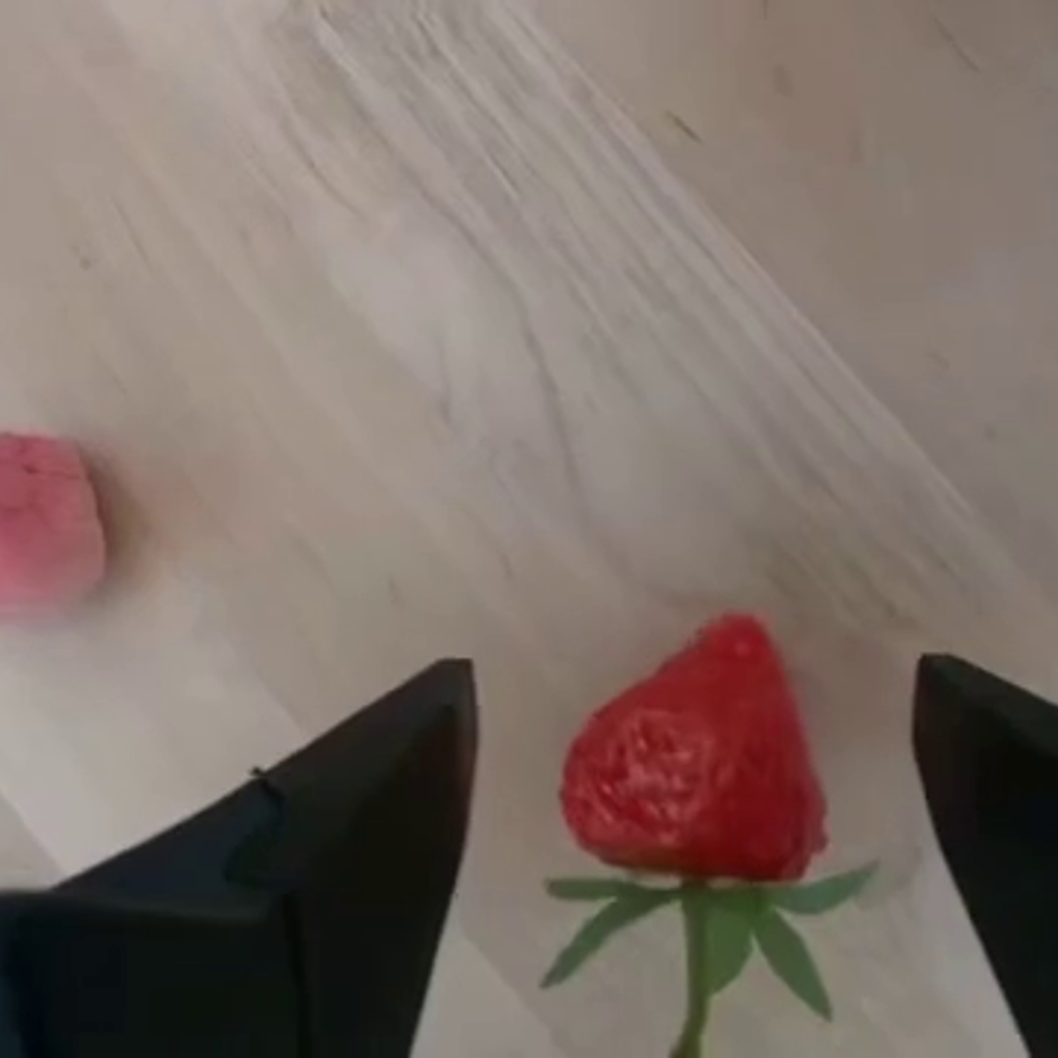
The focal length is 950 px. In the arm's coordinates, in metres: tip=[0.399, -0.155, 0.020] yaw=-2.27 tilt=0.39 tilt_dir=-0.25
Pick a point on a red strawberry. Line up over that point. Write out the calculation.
Red strawberry: pixel (692, 771)
Spot straight below the gripper: (692, 697)
Error right in the picture ≈ 0.001 m
Error up in the picture ≈ -0.007 m
Picture right, in the arm's axes = (cos(yaw), sin(yaw)) = (cos(-2.27), sin(-2.27)) = (-0.644, -0.765)
Picture up, in the arm's axes = (-sin(yaw), cos(yaw)) = (0.765, -0.644)
Move = error right * picture right + error up * picture up = 0.001 * (-0.644, -0.765) + (-0.007) * (0.765, -0.644) = (-0.006, 0.004) m
Target = tip + move = (0.399, -0.155) + (-0.006, 0.004) = (0.393, -0.151) m
Length of the move = sqrt((-0.006)^2 + 0.004^2) = 0.007 m
Already lined up (within 0.02 m)? 0.007 < 0.02, so yes
